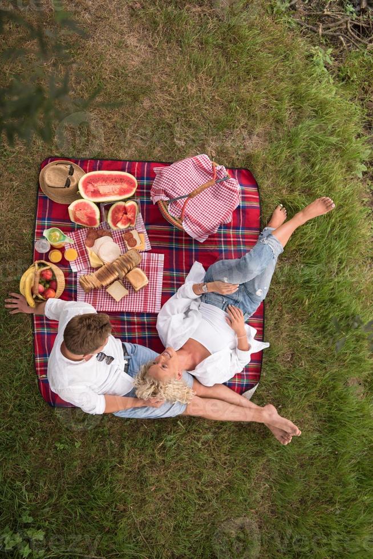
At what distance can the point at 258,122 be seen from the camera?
4684 millimetres

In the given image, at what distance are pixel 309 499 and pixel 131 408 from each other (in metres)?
2.37

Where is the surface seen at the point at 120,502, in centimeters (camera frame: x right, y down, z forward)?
(-73, 249, 427)

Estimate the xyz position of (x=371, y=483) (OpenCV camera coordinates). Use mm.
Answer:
(2115, 2330, 4375)

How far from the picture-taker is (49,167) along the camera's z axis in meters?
4.24

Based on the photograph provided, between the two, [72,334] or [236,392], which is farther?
[236,392]

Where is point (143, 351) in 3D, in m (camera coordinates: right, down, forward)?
(-0.45, 0.76, 4.04)

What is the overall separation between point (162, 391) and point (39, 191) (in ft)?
8.74

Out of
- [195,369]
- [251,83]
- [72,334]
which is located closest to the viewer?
[72,334]

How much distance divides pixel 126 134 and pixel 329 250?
2.80m

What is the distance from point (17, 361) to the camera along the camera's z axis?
4.32m

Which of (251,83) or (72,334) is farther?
(251,83)

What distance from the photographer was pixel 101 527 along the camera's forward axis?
423 cm

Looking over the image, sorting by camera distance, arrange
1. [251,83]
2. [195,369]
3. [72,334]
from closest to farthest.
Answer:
[72,334]
[195,369]
[251,83]

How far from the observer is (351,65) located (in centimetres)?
489

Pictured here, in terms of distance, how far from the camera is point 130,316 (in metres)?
4.31

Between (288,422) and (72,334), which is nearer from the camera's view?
(72,334)

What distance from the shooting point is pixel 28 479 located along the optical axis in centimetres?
427

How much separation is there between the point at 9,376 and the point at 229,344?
98.5 inches

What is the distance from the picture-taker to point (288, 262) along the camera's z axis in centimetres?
456

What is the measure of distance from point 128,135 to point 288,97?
2016 mm

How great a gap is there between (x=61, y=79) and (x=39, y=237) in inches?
71.4

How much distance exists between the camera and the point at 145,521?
4273 mm
